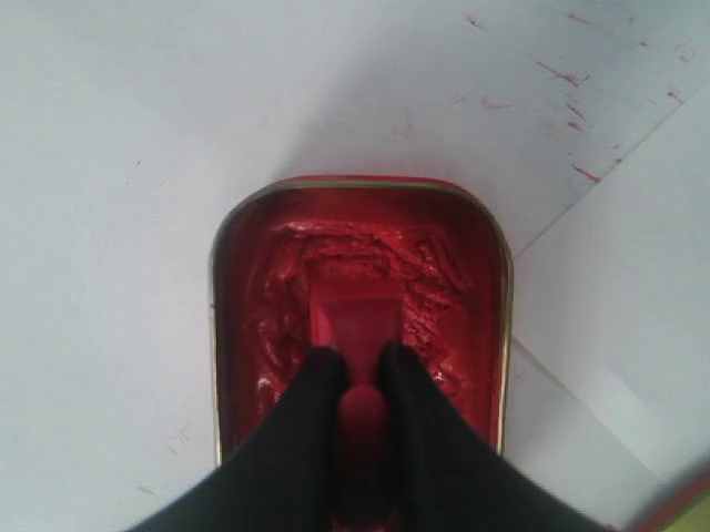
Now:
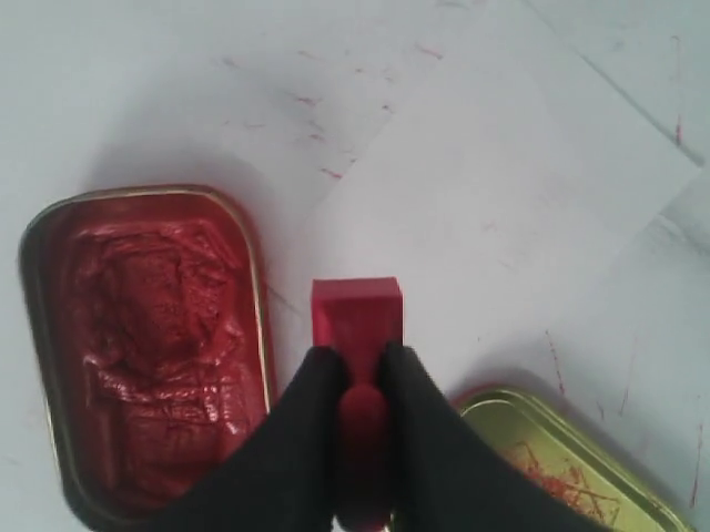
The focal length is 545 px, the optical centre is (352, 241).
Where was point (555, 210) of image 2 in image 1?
out of view
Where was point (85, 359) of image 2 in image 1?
[262, 383]
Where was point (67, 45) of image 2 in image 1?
out of view
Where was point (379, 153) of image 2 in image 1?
[655, 152]
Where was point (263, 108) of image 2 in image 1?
[513, 85]
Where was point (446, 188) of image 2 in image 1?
out of view
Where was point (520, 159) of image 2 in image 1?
out of view
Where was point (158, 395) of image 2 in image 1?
hidden
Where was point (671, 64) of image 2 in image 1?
out of view
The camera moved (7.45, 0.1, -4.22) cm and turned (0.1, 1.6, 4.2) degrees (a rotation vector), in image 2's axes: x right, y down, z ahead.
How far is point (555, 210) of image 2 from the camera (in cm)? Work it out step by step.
Match in image 1: out of view, so can't triangulate
Depth by eye ≈ 21.6 cm
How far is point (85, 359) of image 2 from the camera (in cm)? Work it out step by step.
Match in image 1: (262, 383)
Lens distortion: small
Corrected for the turn = (262, 383) rotated by (-0.1, -1.6, -4.2) degrees = (257, 391)
Parallax in x = 257 - 85 = 172 px
Pixels from centre = 257 - 352 = -95 px
Depth = (focal length · move right - pixels from centre · move ahead) / parallax = (545 · 7.45 - (-95) · (-4.22)) / 172 = (4060.25 - 400.9) / 172 = 3659.35 / 172 = 21.3 cm
